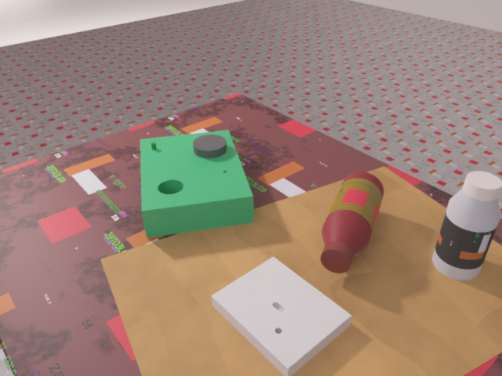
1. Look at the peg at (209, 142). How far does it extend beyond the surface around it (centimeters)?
1.1
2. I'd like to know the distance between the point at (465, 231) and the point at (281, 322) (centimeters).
19.0
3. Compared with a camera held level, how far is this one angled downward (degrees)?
34
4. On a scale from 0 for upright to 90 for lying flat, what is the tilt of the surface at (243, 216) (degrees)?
0
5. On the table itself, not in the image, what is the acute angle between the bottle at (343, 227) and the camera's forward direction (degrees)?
23
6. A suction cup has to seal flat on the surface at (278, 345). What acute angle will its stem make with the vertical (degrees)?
0
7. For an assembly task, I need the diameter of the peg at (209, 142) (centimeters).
4.4
